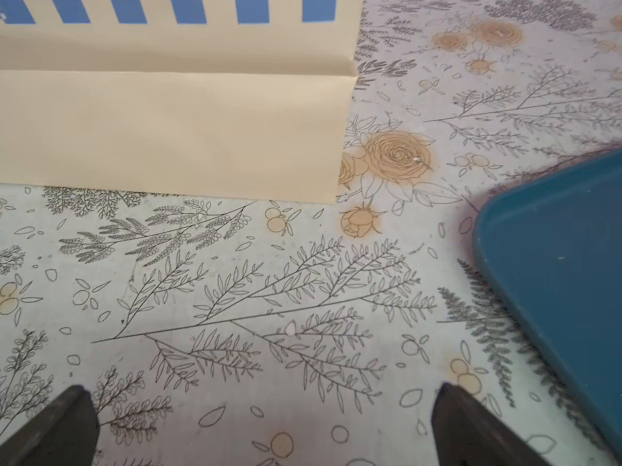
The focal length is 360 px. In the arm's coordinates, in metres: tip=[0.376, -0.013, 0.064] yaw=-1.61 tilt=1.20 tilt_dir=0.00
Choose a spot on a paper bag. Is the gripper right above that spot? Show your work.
Paper bag: pixel (97, 25)
Going straight down, the gripper lands at: (283, 437)
Offset right in the picture ≈ -0.064 m
Offset up in the picture ≈ 0.116 m
Picture right, in the arm's axes = (cos(yaw), sin(yaw)) = (cos(-1.61), sin(-1.61)) = (-0.039, -0.999)
Picture up, in the arm's axes = (-sin(yaw), cos(yaw)) = (0.999, -0.039)
Move = offset right × picture right + offset up × picture up = -0.064 × (-0.039, -0.999) + 0.116 × (0.999, -0.039) = (0.118, 0.059) m
Goal = tip + move = (0.376, -0.013) + (0.118, 0.059) = (0.494, 0.046) m
Distance to move = √(0.118² + 0.059²) = 0.132 m
Lined up (within 0.02 m)? 0.132 ≥ 0.02, so no
